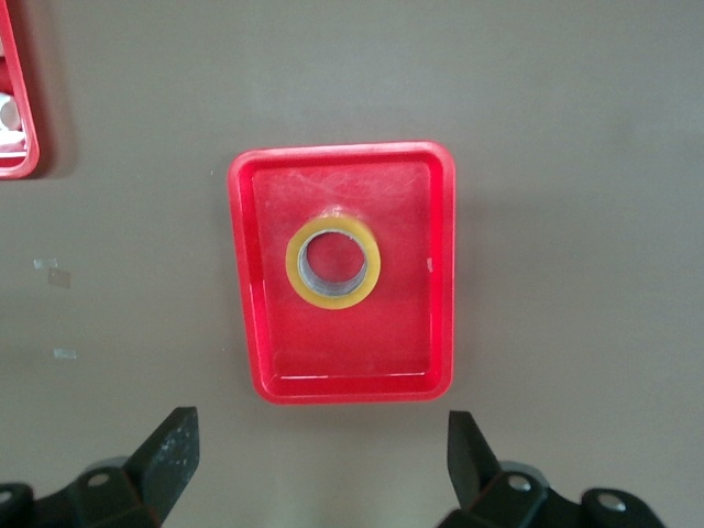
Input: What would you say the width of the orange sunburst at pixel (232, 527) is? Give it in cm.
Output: I'd need a view that shows the orange sunburst, and this one doesn't.
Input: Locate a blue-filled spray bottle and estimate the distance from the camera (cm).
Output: I can't see the blue-filled spray bottle here.
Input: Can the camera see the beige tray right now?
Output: No
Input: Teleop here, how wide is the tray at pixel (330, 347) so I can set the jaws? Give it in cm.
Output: My estimate is 26.9 centimeters.
